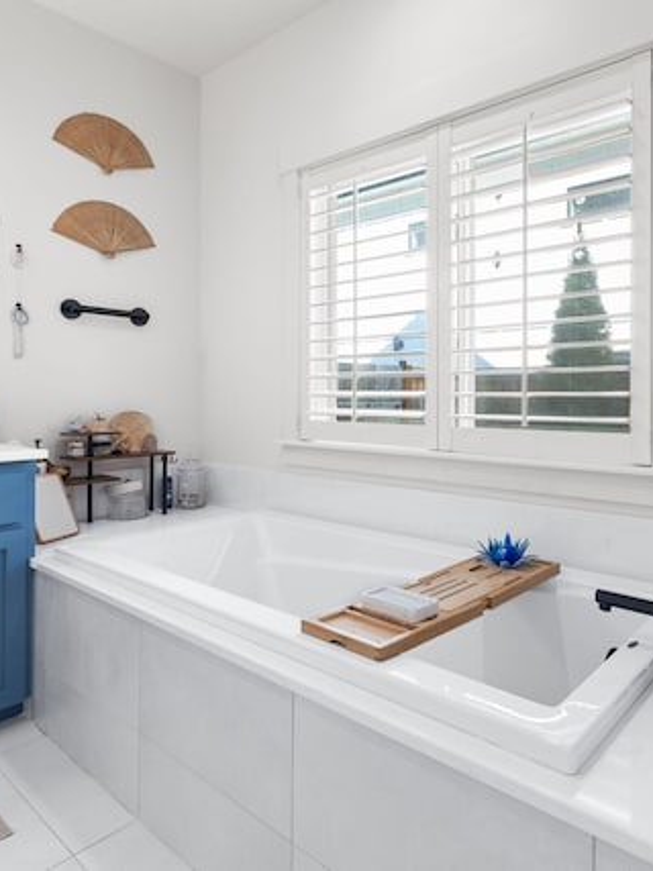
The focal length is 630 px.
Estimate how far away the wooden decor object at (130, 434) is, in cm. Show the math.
Opposite edges: (109, 427), (154, 428)
Real size: about 20.5 cm
Apparent size = sqrt((154 - 109)^2 + (428 - 427)^2) = 45 px
Distance from the camera = focal length * real size / apparent size = 630 * 20.5 / 45 = 287.0 cm
